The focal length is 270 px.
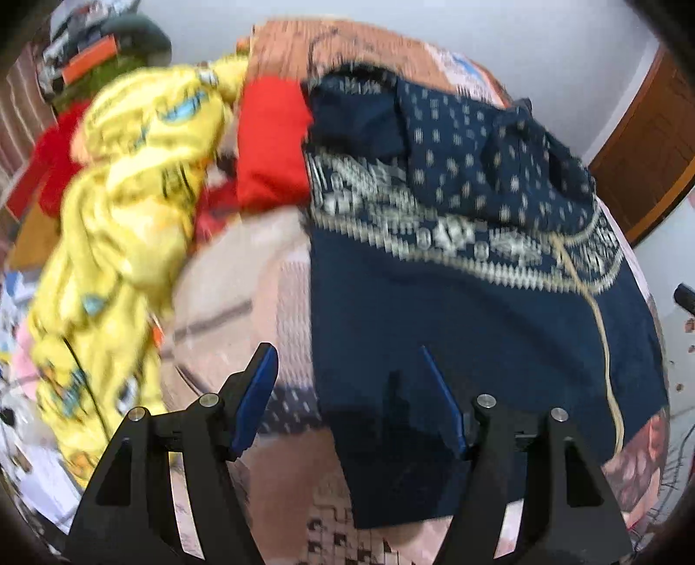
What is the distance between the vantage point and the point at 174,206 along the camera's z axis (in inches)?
8.78

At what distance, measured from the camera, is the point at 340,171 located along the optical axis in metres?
0.257

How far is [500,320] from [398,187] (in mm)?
157

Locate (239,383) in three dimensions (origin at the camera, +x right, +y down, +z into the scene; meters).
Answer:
(-0.037, 0.036, 0.082)

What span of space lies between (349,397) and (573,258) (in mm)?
244

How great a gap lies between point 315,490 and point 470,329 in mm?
168

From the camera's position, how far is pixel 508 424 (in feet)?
0.191

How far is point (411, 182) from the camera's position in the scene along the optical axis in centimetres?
24.1

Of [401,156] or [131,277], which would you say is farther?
[401,156]

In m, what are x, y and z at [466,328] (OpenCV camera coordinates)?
(0.079, 0.032, 0.164)

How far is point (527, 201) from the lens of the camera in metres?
0.201

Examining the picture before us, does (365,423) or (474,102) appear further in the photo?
(474,102)

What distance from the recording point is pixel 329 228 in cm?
22.7

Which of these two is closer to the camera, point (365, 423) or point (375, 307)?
point (365, 423)

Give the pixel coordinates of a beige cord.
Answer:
[604,339]

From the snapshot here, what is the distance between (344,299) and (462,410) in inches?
5.27

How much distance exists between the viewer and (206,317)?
20.3cm

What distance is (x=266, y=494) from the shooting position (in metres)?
0.152
